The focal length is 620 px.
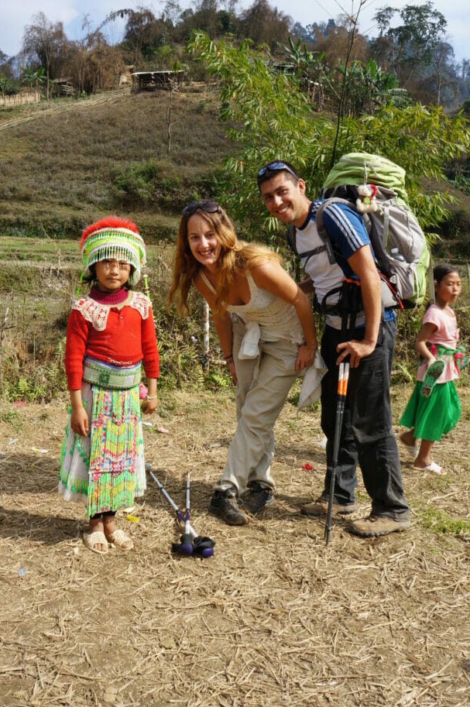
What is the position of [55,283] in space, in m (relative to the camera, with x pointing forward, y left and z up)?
(8.59, 2.51, 0.98)

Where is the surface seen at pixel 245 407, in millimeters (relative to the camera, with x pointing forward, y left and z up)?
(3580, -63, -315)

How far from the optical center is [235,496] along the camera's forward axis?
11.8 feet

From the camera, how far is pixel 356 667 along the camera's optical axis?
2406 mm

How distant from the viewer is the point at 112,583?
2.93 metres

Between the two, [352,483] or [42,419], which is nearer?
[352,483]

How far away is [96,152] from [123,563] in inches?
1597

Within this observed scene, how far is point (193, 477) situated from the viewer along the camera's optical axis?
435 cm

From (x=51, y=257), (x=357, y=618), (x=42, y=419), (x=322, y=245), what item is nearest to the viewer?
(x=357, y=618)

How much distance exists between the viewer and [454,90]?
70264mm

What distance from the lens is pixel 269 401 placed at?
3.53m

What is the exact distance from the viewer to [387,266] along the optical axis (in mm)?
3166

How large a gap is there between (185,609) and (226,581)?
0.93 ft

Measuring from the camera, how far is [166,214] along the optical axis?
32111 mm

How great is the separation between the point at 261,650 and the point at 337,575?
26.6 inches

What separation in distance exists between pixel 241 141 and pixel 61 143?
125ft

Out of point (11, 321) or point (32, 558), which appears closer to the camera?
point (32, 558)

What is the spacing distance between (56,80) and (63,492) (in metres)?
58.5

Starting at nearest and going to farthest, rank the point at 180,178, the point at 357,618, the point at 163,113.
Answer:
the point at 357,618 → the point at 180,178 → the point at 163,113

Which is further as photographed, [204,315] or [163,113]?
[163,113]

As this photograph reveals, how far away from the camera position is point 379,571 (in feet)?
10.1

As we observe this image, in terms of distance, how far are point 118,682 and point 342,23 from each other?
15.5 ft

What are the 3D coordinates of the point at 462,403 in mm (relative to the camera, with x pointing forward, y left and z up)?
(6781, -2494, -543)
